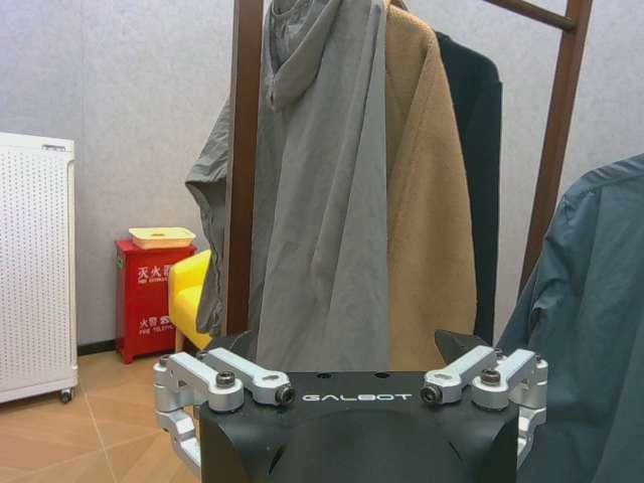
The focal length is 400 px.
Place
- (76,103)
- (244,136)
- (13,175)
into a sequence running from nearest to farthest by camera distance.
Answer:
(244,136) < (13,175) < (76,103)

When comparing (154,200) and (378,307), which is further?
(154,200)

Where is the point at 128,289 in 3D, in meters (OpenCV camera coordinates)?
(-0.947, 0.204, 1.911)

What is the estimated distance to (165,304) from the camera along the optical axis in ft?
6.682

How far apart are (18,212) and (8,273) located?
0.738 feet

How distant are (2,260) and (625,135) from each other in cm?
231.0

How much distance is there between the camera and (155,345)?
2.045 meters

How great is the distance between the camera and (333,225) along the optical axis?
0.414 m

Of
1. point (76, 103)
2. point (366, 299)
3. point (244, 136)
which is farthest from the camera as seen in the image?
point (76, 103)

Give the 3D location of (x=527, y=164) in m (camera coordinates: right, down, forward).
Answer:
(0.852, -0.347, 1.655)

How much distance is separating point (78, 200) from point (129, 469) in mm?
1223

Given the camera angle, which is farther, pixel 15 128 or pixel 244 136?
pixel 15 128

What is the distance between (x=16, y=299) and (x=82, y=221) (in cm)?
50.4

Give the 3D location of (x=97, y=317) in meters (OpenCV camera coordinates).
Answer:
(-1.162, 0.360, 2.019)

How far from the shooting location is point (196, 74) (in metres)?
2.083

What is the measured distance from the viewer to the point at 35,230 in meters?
1.456

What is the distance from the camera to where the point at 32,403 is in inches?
62.46

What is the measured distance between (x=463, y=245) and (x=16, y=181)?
1583 mm

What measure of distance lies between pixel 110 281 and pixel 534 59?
220.9 centimetres

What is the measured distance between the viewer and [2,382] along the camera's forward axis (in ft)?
4.887

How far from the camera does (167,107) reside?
2.028m

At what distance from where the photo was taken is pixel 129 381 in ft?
5.932

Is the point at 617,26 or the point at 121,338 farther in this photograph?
the point at 121,338
